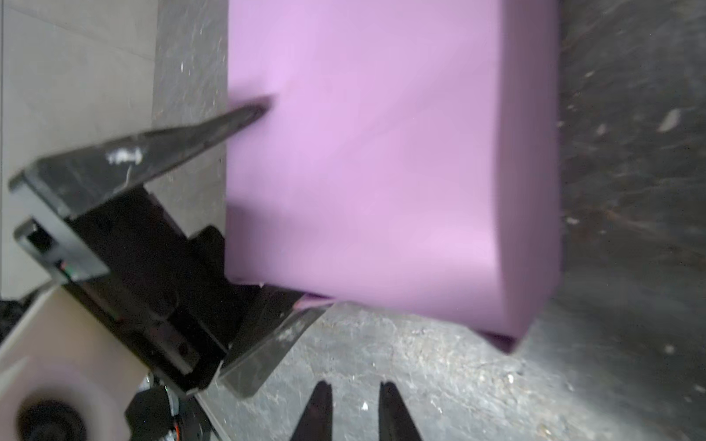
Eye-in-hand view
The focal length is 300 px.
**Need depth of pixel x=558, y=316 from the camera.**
approx. 4.6 inches

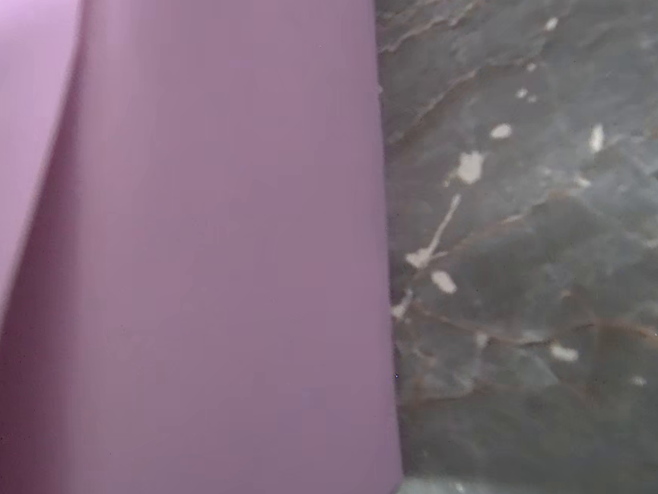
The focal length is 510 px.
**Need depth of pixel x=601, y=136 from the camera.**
approx. 3.7 inches

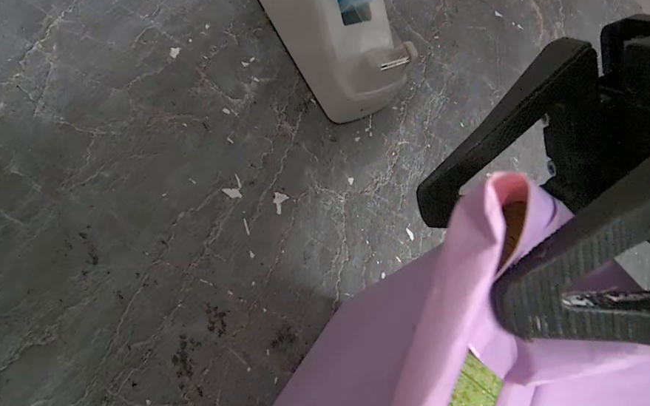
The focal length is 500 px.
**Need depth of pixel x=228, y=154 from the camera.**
approx. 9.8 inches

